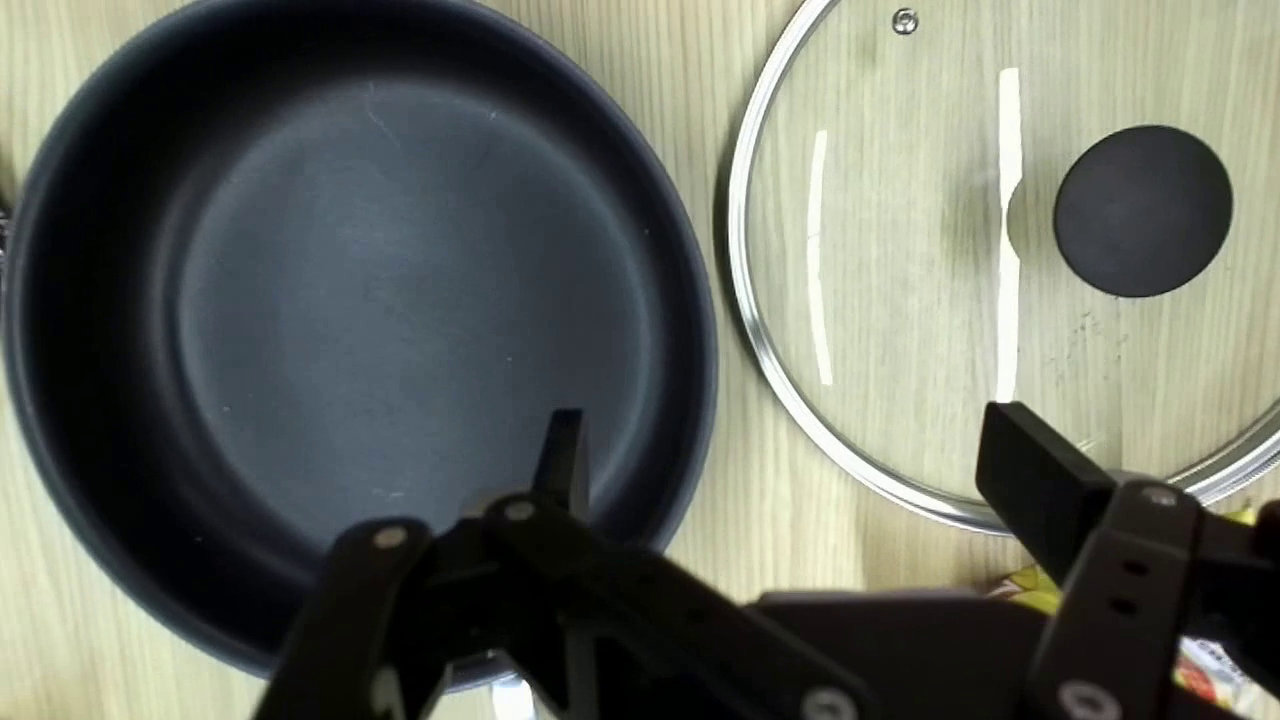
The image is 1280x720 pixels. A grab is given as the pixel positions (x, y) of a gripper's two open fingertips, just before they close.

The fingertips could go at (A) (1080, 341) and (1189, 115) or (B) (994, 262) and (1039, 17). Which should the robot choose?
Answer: A

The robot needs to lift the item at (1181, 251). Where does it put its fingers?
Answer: [[1092, 320], [1100, 106]]

